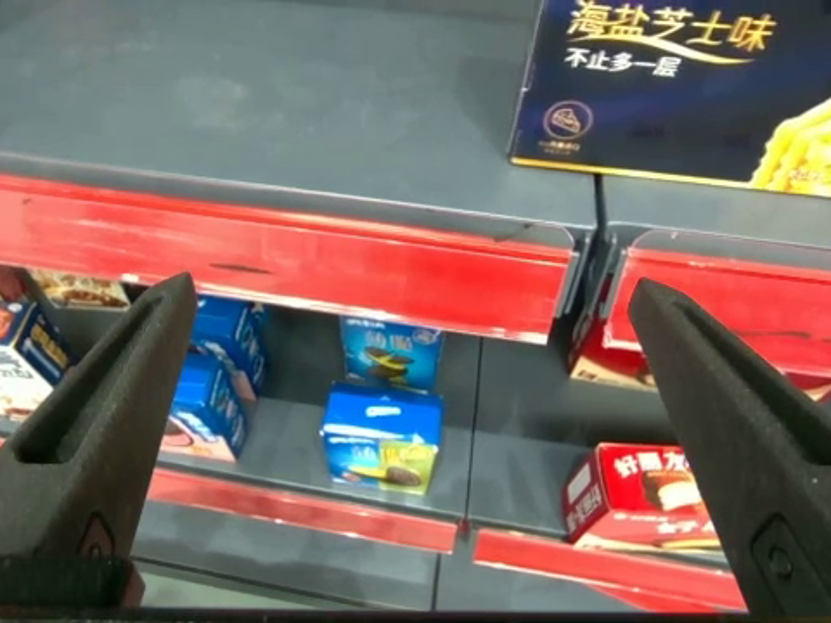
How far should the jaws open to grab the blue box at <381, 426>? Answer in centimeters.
~9.9 cm

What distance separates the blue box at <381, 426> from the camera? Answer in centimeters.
~47.5 cm

